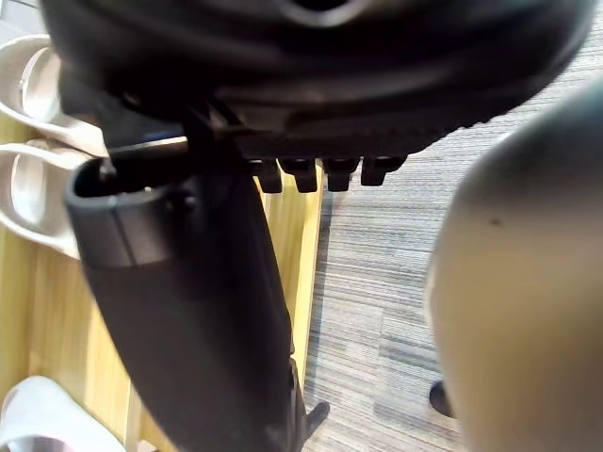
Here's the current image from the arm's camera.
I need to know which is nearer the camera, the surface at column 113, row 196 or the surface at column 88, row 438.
Closer: the surface at column 113, row 196

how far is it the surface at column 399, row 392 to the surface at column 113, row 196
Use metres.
Looks like 0.630 m.

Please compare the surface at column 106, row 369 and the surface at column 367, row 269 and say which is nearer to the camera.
The surface at column 106, row 369 sits closer.

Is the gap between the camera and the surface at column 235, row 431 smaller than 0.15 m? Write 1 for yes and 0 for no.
1

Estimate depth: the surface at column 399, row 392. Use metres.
0.547 m.

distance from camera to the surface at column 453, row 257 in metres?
Approximately 0.180 m.

